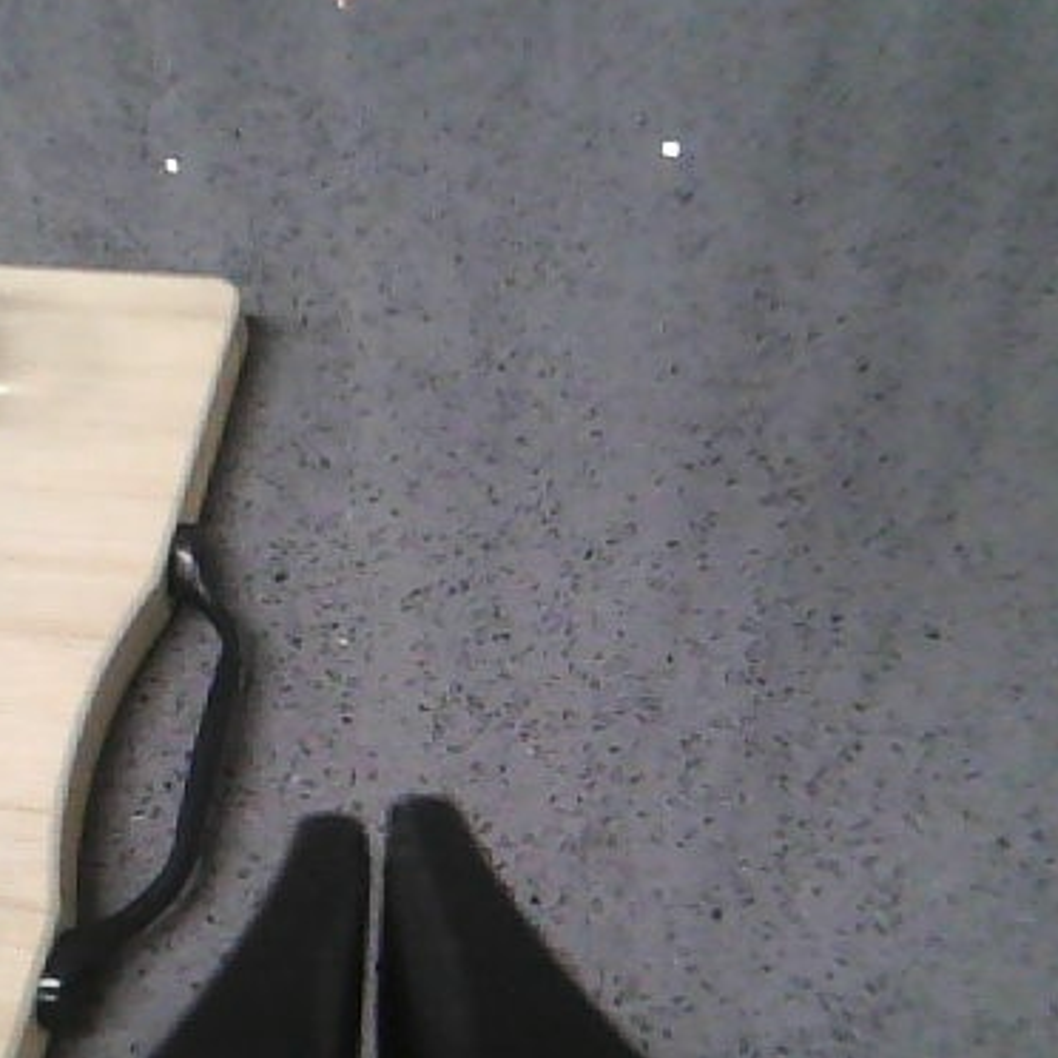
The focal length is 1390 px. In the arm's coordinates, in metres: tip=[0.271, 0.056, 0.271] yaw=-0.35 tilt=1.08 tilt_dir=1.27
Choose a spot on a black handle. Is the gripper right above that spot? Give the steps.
Black handle: at (200, 783)
Spot straight below the gripper: below the picture
Error right in the picture ≈ -0.049 m
Error up in the picture ≈ 0.091 m
Picture right, in the arm's axes = (cos(yaw), sin(yaw)) = (cos(-0.35), sin(-0.35)) = (0.939, -0.343)
Picture up, in the arm's axes = (-sin(yaw), cos(yaw)) = (0.343, 0.939)
Move = error right × picture right + error up × picture up = -0.049 × (0.939, -0.343) + 0.091 × (0.343, 0.939) = (-0.015, 0.102) m
Goal = tip + move = (0.271, 0.056) + (-0.015, 0.102) = (0.256, 0.158) m
Distance to move = √((-0.015)² + 0.102²) = 0.103 m
Lined up (within 0.02 m)? 0.103 ≥ 0.02, so no
